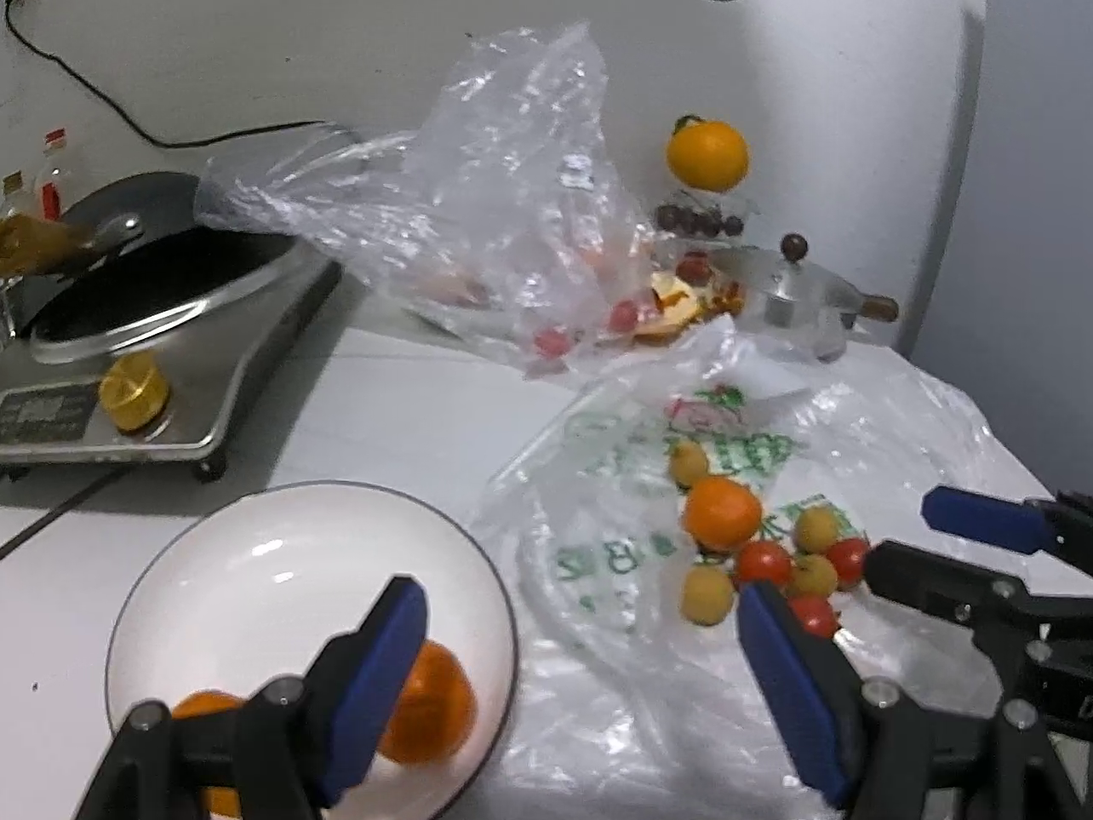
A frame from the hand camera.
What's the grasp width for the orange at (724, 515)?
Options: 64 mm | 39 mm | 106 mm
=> 39 mm
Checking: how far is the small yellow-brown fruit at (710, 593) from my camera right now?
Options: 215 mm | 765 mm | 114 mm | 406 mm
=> 215 mm
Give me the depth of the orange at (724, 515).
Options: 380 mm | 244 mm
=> 244 mm
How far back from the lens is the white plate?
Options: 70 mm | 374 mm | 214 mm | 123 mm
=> 214 mm
